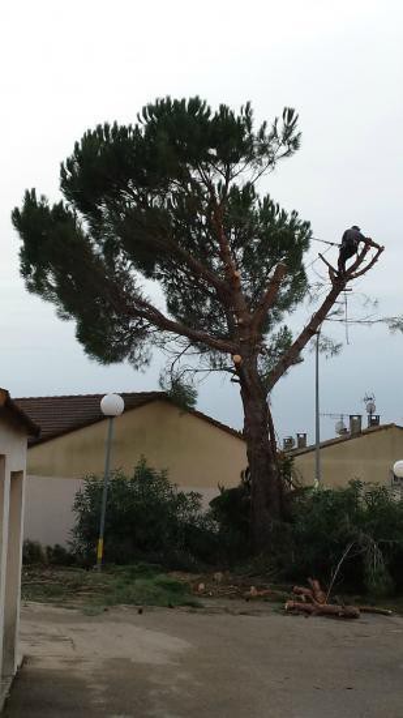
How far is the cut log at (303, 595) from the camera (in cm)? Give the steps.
Endpoints: (292, 591), (314, 597)
Physical size ≈ 38.2 cm
Size in pixels = √((314 - 292)² + (597 - 591)²) = 23 px
Focal length ≈ 850 px
Depth = focal length · physical size / size in pixels = 850 · 38.2 / 23 = 1411.7 cm
